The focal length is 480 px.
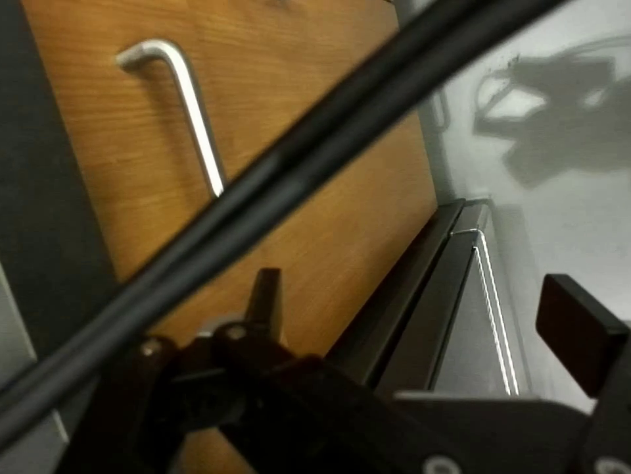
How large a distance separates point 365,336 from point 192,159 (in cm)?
22.8

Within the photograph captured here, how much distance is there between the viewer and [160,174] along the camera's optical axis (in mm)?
225

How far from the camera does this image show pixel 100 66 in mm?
206

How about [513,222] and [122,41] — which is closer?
[122,41]

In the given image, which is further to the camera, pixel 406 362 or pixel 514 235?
pixel 514 235

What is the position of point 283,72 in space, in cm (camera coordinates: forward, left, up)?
(38.1, 2.5, 13.0)

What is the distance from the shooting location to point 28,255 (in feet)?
0.484

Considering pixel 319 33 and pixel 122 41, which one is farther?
pixel 319 33

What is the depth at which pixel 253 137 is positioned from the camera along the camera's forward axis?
1.069 ft

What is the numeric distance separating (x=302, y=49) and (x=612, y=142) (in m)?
0.684

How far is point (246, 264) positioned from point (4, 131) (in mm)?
153

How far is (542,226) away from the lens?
3.039 feet

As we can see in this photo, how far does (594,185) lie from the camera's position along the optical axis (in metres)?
0.873

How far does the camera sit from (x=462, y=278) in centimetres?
52.2

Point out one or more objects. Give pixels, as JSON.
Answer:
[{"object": "cable", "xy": [270, 178]}]

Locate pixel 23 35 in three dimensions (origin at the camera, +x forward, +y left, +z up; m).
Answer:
(0.158, 0.094, 0.065)

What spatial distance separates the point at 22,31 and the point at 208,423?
0.137m

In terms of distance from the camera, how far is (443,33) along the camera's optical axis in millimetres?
75
